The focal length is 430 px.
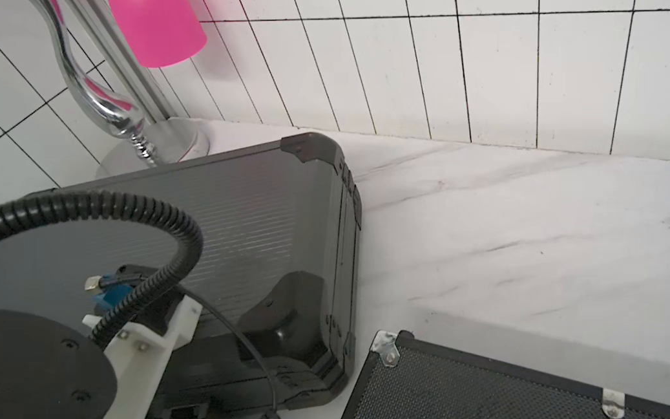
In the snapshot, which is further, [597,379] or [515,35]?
[515,35]

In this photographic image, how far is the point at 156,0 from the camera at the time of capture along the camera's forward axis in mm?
514

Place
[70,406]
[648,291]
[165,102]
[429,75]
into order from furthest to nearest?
1. [165,102]
2. [429,75]
3. [648,291]
4. [70,406]

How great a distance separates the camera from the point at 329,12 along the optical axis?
483 mm

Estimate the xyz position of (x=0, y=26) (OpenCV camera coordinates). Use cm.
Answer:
(-38.7, -20.4, 61.1)

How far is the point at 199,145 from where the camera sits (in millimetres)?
661

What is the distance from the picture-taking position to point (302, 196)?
0.368m

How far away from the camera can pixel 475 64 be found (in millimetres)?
432

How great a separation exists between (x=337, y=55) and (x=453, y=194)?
0.207 m

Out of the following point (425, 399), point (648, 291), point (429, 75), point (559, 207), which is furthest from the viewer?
point (429, 75)

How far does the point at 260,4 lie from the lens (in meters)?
0.525

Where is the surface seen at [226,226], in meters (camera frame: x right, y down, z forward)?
(-0.084, 0.013, 0.380)

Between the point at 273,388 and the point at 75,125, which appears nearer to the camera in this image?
the point at 273,388

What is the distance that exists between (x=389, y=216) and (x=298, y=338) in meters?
0.200

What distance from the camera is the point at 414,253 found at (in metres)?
0.413

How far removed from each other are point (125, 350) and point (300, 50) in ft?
1.239

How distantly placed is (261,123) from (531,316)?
1.552 ft

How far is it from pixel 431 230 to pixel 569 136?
0.181 m

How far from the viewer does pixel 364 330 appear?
378mm

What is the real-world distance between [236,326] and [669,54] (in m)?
0.404

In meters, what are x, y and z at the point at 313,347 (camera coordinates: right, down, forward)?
(-0.012, 0.084, 0.291)

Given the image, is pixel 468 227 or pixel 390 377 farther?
pixel 468 227

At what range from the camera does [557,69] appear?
0.391 metres
